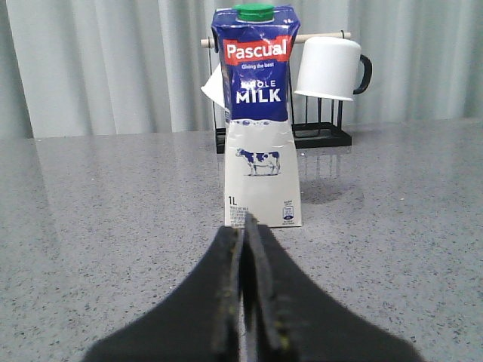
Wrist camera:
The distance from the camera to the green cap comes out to 0.30 metres.
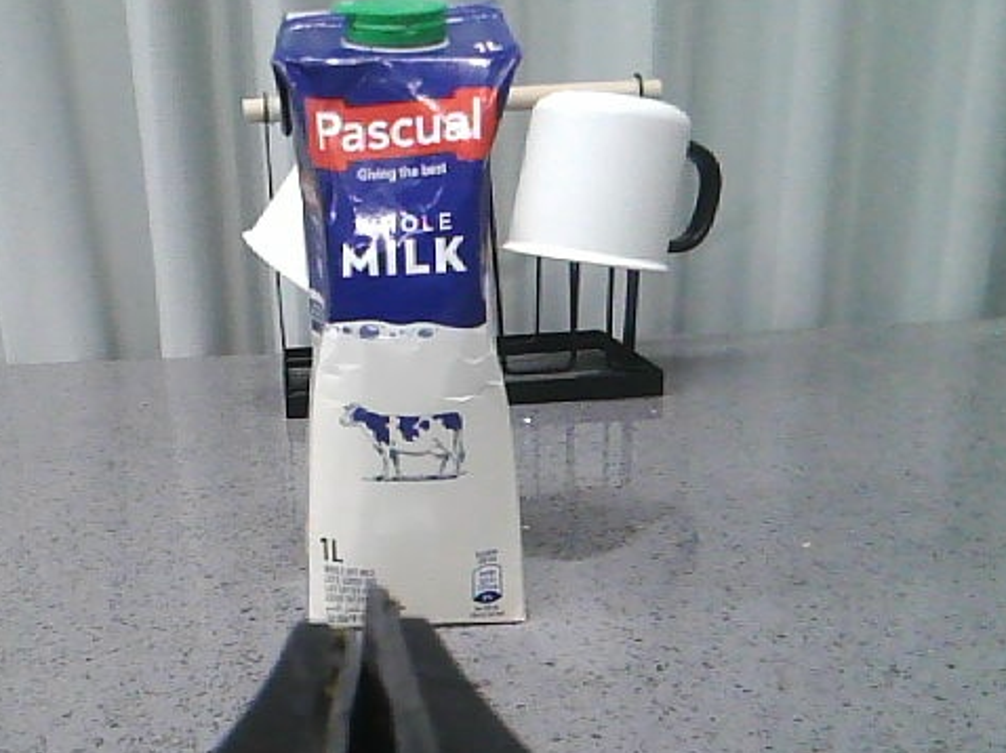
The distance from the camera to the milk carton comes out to 0.30 metres.
